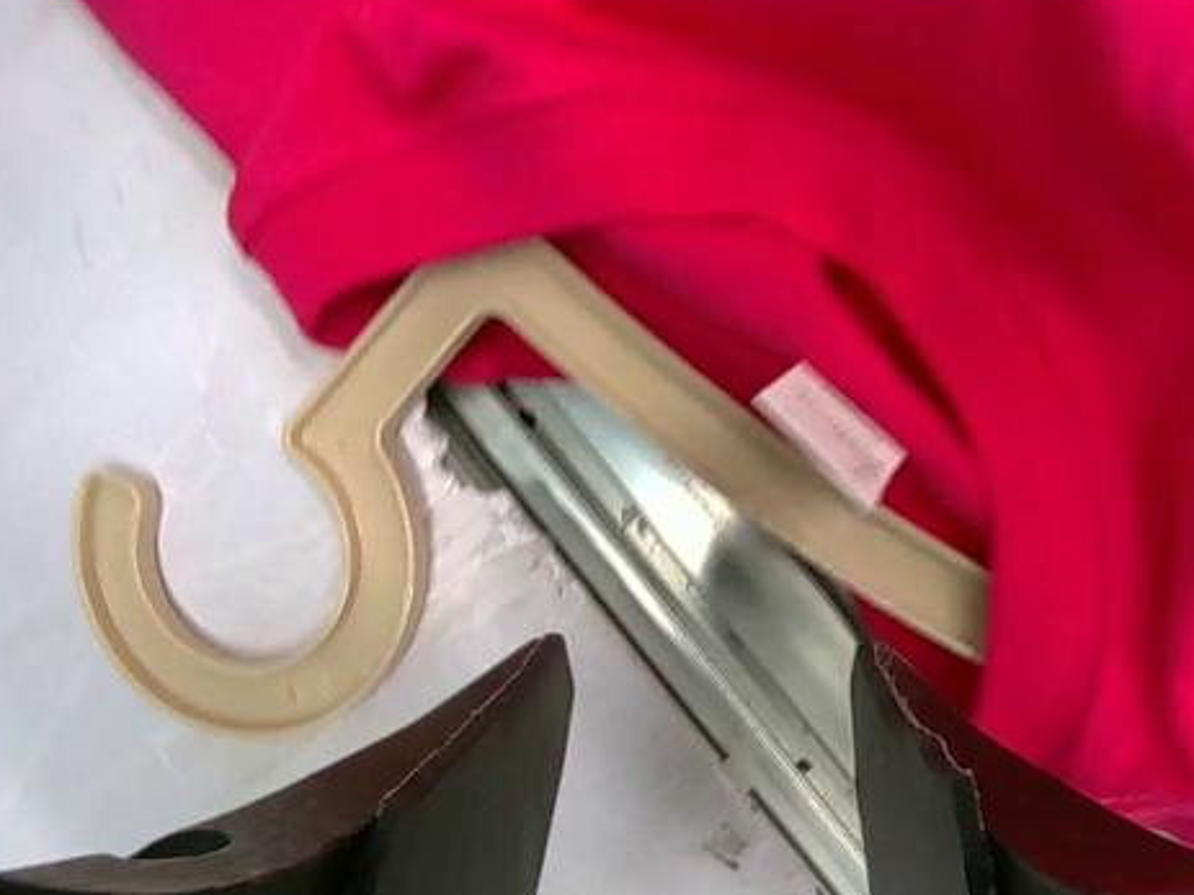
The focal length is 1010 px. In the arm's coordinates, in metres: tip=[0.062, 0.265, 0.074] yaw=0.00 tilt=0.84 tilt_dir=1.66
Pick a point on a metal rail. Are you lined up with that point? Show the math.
Metal rail: at (700, 620)
Spot straight below the gripper: (752, 622)
Offset right in the image ≈ -0.011 m
Offset up in the image ≈ 0.001 m
Image right, in the arm's axes = (cos(yaw), sin(yaw)) = (cos(0.00), sin(0.00)) = (1.000, 0.000)
Image up, in the arm's axes = (-sin(yaw), cos(yaw)) = (0.000, 1.000)
Move = offset right * image right + offset up * image up = -0.011 * (1.000, 0.000) + 0.001 * (0.000, 1.000) = (-0.011, 0.001) m
Goal = tip + move = (0.062, 0.265) + (-0.011, 0.001) = (0.051, 0.266) m
Distance to move = sqrt((-0.011)^2 + 0.001^2) = 0.011 m
Lined up (within 0.02 m)? 0.011 < 0.02, so yes
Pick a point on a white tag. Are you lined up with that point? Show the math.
White tag: at (829, 429)
Spot straight below the gripper: (752, 622)
Offset right in the image ≈ 0.016 m
Offset up in the image ≈ 0.038 m
Image right, in the arm's axes = (cos(yaw), sin(yaw)) = (cos(0.00), sin(0.00)) = (1.000, 0.000)
Image up, in the arm's axes = (-sin(yaw), cos(yaw)) = (0.000, 1.000)
Move = offset right * image right + offset up * image up = 0.016 * (1.000, 0.000) + 0.038 * (0.000, 1.000) = (0.016, 0.038) m
Goal = tip + move = (0.062, 0.265) + (0.016, 0.038) = (0.078, 0.303) m
Distance to move = sqrt(0.016^2 + 0.038^2) = 0.041 m
Lined up (within 0.02 m)? 0.041 >= 0.02, so no
